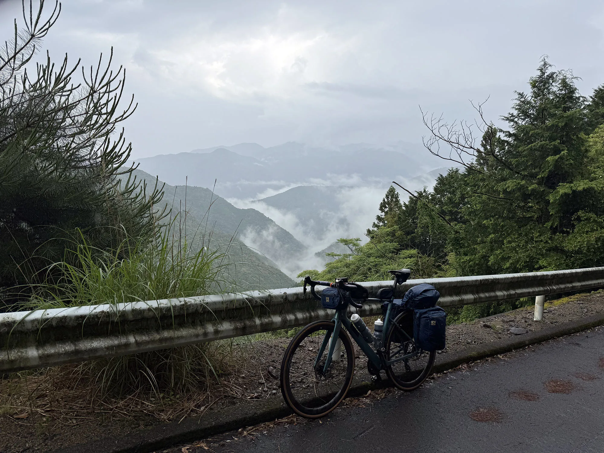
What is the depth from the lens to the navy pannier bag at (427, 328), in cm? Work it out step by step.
Edges: (430, 307), (430, 351)
True span parallel to the image plane: about 36.2 cm
Span in the image = 351 - 307 = 44 px
Focal length: about 460 px
Depth = focal length * true span / span in the image = 460 * 36.2 / 44 = 378.5 cm
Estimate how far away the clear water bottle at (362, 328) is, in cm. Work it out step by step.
Edges: (352, 314), (373, 341)
True span parallel to the image plane: about 27.8 cm
Span in the image = sqrt((373 - 352)^2 + (341 - 314)^2) = 34 px
Depth = focal length * true span / span in the image = 460 * 27.8 / 34 = 376.1 cm
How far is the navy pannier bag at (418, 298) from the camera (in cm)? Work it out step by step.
Edges: (403, 298), (439, 296)
True span parallel to the image plane: about 30.9 cm
Span in the image = sqrt((439 - 403)^2 + (298 - 296)^2) = 36 px
Depth = focal length * true span / span in the image = 460 * 30.9 / 36 = 394.8 cm
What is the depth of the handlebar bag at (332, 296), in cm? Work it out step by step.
Edges: (321, 303), (347, 303)
True span parallel to the image plane: about 19.4 cm
Span in the image = 347 - 321 = 26 px
Depth = focal length * true span / span in the image = 460 * 19.4 / 26 = 343.2 cm
